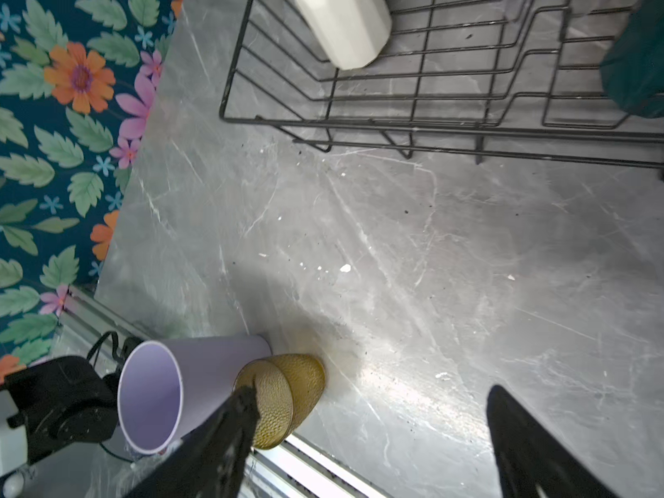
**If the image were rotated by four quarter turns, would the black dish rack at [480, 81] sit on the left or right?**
right

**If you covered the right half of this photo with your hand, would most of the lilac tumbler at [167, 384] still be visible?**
yes

